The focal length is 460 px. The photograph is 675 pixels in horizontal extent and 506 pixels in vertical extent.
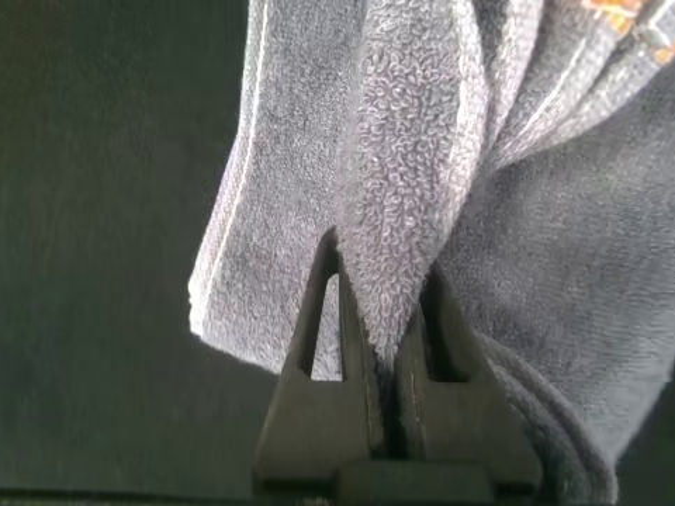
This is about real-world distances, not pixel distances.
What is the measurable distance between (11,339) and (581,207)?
0.835 ft

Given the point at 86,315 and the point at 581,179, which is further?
the point at 86,315

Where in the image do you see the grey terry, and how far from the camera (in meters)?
(589, 253), 0.164 meters

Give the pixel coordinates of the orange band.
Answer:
(668, 54)

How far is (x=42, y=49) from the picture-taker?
0.614ft

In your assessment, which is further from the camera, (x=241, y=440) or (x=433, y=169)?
(x=241, y=440)

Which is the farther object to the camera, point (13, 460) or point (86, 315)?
point (13, 460)

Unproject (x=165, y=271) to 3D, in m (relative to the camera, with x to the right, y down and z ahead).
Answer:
(-0.075, 0.008, 0.198)

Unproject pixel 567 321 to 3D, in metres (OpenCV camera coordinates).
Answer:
(0.085, 0.025, 0.169)

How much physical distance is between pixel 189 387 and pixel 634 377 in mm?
183

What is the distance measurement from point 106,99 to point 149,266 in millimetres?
72

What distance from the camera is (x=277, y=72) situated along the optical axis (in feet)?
0.529

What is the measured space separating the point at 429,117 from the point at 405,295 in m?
0.044

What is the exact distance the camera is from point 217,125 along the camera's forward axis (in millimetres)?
183

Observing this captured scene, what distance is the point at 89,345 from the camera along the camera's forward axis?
21.0cm

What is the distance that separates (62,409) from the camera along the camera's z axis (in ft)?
0.718

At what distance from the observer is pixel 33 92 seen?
191 millimetres

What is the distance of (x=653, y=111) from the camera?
0.149 metres

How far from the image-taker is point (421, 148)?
11.1 centimetres
